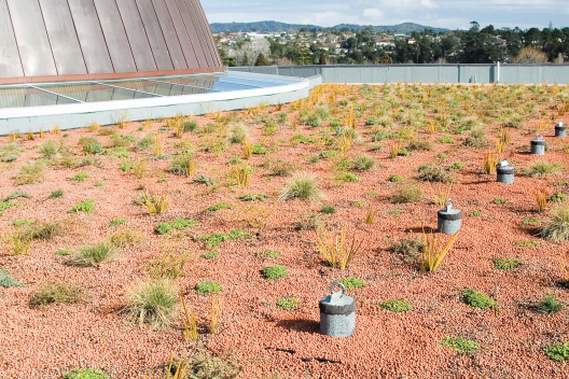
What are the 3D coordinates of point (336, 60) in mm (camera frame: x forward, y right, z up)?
(56673, 4798, 11170)

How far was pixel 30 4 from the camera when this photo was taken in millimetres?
20554

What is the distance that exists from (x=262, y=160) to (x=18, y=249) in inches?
256

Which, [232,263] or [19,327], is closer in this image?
[19,327]

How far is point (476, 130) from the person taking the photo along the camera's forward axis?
1616 centimetres

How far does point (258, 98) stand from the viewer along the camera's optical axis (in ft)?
77.3

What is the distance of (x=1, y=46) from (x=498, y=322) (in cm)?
1790

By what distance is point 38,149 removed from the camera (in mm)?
15563

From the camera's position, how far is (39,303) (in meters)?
6.78

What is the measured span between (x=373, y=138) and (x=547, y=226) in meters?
8.95

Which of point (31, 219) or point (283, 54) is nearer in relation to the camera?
point (31, 219)

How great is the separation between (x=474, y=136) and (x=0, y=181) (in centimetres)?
1067

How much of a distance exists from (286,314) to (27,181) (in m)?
7.68

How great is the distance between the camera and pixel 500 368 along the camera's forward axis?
500 centimetres

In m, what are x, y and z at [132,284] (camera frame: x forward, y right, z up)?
(7.10, -1.63, -1.05)

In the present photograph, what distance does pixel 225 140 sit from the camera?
1633cm

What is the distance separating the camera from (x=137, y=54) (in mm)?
22819

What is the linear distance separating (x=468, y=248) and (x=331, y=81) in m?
34.7

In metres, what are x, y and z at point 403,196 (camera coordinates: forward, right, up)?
(10.49, 2.01, -0.13)

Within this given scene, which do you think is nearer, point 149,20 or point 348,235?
point 348,235

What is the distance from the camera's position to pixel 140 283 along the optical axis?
22.1ft

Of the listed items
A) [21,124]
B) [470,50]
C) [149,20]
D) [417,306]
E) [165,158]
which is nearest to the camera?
[417,306]

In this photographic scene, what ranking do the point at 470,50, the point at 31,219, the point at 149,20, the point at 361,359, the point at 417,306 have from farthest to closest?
the point at 470,50 → the point at 149,20 → the point at 31,219 → the point at 417,306 → the point at 361,359
